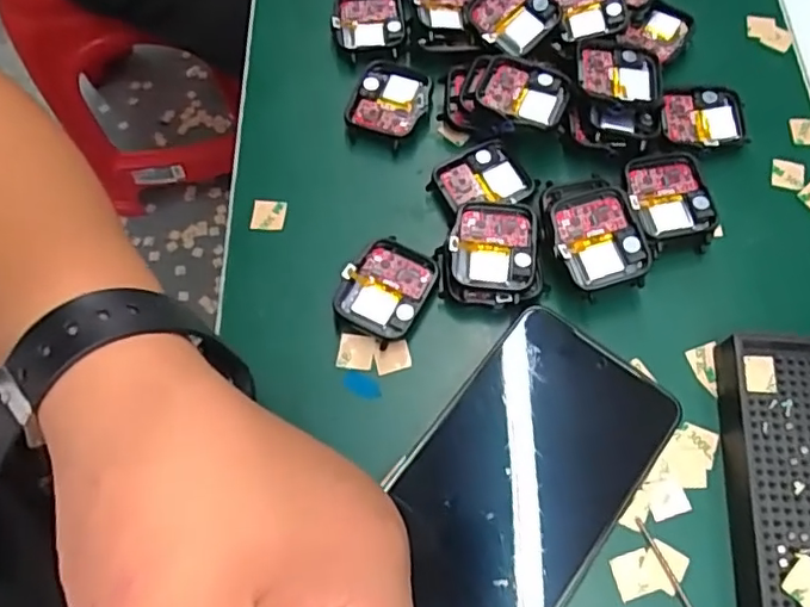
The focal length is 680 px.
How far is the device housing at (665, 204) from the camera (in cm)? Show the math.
Edge pixels: (658, 154), (657, 254)
Real size ≈ 4.6 cm
Apparent size = sqrt((658 - 657)^2 + (254 - 154)^2) = 100 px
Distance = focal length * real size / apparent size = 680 * 4.6 / 100 = 31.3 cm
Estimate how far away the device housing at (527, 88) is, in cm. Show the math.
Edge pixels: (482, 77), (564, 111)
Real size ≈ 4.2 cm
Apparent size = sqrt((564 - 482)^2 + (111 - 77)^2) = 89 px
Distance = focal length * real size / apparent size = 680 * 4.2 / 89 = 32.1 cm
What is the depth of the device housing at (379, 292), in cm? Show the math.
Edge pixels: (393, 237), (341, 332)
Real size ≈ 4.8 cm
Apparent size = sqrt((393 - 341)^2 + (332 - 237)^2) = 108 px
Distance = focal length * real size / apparent size = 680 * 4.8 / 108 = 30.2 cm
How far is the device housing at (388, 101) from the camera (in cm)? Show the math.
Edge pixels: (388, 62), (352, 140)
Real size ≈ 4.4 cm
Apparent size = sqrt((388 - 352)^2 + (140 - 62)^2) = 86 px
Distance = focal length * real size / apparent size = 680 * 4.4 / 86 = 34.8 cm
